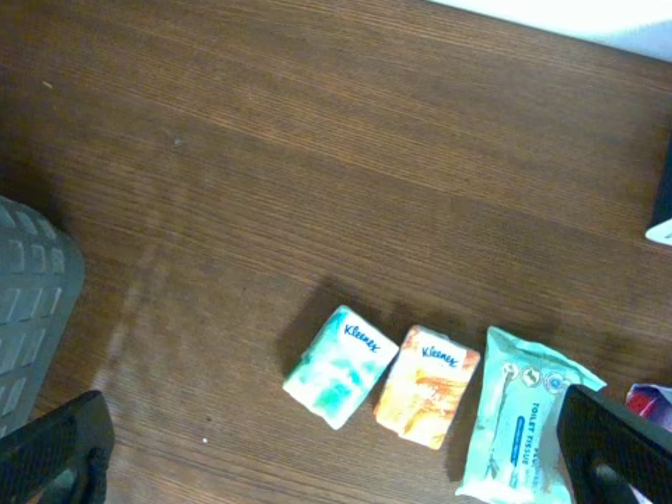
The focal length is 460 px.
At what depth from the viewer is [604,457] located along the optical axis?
0.080m

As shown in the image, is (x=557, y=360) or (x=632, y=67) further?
(x=632, y=67)

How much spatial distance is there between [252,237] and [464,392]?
0.206m

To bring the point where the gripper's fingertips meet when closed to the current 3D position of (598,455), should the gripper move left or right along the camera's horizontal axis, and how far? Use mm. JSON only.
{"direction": "right", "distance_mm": 48}

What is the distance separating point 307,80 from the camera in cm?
37.6

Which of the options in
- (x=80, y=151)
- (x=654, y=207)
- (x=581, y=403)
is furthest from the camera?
(x=80, y=151)

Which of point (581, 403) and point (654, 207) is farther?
point (654, 207)

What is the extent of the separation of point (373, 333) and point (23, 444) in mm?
272

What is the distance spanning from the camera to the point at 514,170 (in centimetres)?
36.0

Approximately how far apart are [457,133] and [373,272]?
0.428 ft

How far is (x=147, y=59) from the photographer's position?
1.269 feet

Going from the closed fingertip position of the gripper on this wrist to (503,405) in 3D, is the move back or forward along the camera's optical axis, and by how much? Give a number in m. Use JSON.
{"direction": "forward", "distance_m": 0.220}

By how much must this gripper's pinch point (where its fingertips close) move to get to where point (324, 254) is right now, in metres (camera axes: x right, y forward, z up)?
(-0.009, 0.269, 0.032)

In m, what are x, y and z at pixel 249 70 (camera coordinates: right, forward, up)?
(-0.072, 0.380, 0.152)

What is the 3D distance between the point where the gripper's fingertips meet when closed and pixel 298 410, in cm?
27.7

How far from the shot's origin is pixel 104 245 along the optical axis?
376mm

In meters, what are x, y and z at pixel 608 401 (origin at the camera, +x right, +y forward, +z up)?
(0.050, 0.082, -0.027)

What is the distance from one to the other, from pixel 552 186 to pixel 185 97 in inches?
12.15

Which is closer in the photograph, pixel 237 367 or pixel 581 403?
pixel 581 403

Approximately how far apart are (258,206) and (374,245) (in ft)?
0.326

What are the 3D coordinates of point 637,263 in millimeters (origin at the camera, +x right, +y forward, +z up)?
(234, 348, -9)

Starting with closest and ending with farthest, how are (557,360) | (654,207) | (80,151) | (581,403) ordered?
(581,403) < (557,360) < (654,207) < (80,151)

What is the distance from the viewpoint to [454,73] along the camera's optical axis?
36.9cm

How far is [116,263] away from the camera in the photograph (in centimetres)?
37.4

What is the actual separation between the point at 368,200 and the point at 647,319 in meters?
0.234

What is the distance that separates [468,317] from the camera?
35.3 centimetres

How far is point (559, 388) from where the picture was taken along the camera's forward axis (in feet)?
0.996
